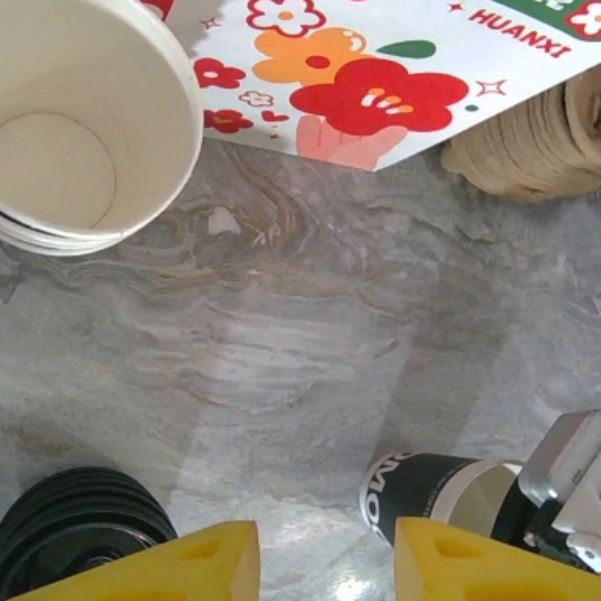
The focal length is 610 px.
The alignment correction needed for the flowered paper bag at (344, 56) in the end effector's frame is 0.4 inches to the right and 2.4 inches up.
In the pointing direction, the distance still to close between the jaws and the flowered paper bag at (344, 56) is 9.5 inches.
